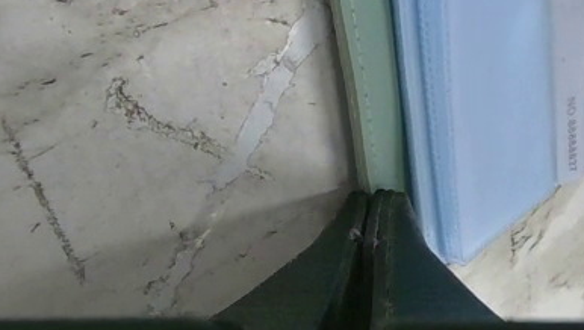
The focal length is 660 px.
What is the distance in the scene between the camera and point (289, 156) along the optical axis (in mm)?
137

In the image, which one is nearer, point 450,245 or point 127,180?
point 127,180

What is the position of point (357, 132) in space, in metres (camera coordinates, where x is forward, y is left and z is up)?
(0.138, -0.014, 0.007)

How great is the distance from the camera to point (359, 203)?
13.2cm

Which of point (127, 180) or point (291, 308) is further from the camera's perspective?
point (127, 180)

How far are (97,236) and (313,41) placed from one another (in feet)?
0.17

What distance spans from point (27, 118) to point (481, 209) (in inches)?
4.00

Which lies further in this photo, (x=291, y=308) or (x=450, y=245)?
(x=450, y=245)

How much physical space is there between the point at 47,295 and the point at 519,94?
0.354 ft

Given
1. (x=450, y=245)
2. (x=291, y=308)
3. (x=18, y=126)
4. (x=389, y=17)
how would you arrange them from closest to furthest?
1. (x=291, y=308)
2. (x=18, y=126)
3. (x=389, y=17)
4. (x=450, y=245)

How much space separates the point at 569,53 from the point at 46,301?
0.13 m

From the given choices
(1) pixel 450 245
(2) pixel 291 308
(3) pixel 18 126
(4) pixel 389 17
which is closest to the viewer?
(2) pixel 291 308

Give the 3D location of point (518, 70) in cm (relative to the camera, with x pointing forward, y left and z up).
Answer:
(14.9, -5.4, 2.2)

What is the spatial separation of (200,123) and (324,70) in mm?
28

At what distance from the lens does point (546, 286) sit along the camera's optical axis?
21.7 centimetres

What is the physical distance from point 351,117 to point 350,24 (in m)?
0.02

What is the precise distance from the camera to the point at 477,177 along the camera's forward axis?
0.15 metres

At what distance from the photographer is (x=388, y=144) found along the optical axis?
0.460 feet

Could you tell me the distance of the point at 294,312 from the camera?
3.25 inches

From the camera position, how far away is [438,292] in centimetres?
8.6

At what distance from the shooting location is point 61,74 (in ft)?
0.35

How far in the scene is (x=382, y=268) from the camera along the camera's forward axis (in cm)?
9.7

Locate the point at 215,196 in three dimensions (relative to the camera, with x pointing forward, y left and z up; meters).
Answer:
(0.130, 0.014, -0.006)
